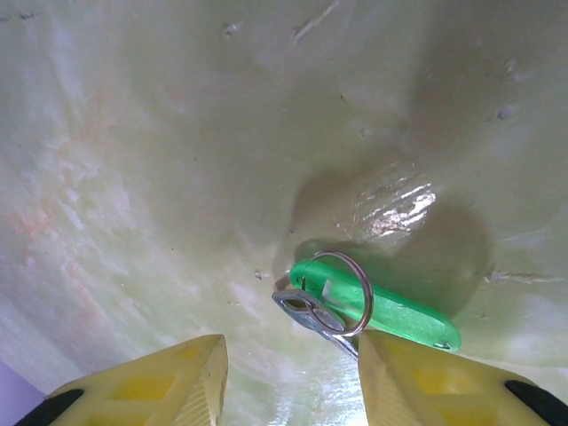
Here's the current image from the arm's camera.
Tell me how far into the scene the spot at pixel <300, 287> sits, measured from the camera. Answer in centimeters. I'd say 10.6 cm.
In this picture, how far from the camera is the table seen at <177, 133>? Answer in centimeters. That's 9.5 cm.
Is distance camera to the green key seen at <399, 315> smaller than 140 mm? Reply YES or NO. YES
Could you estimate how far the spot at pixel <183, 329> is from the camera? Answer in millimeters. It's roughly 166 mm from the lens.
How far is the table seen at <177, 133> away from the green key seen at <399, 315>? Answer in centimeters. I'd say 7.8 cm.
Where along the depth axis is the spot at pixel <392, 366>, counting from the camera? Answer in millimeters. 70 mm.
